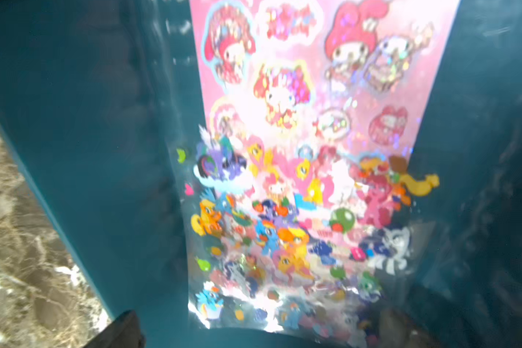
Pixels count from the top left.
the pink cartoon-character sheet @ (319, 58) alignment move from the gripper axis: 0.024 metres to the right, 0.084 metres up
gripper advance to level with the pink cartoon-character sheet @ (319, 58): 0.051 metres
